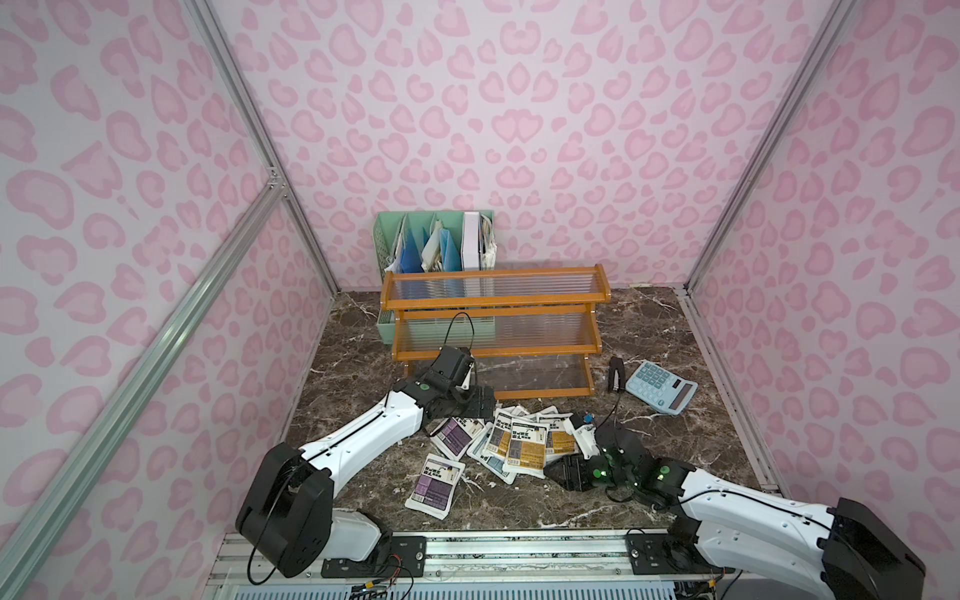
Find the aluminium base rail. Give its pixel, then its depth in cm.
(498, 566), 74.2 cm
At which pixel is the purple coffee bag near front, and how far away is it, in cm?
(434, 489), 82.8 cm
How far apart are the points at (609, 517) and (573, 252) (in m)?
0.740
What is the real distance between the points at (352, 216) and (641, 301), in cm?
92.1
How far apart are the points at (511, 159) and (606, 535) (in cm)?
90.3
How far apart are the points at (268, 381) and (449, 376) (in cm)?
56.4
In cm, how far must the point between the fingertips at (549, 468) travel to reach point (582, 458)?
10.6
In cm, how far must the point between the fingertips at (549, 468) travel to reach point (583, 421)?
13.5
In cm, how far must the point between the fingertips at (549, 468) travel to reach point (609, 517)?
16.1
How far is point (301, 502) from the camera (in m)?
0.418
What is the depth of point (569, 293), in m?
0.808
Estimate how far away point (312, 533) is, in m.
0.431
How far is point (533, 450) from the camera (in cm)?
84.2
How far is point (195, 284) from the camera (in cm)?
70.0
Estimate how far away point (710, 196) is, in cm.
102.8
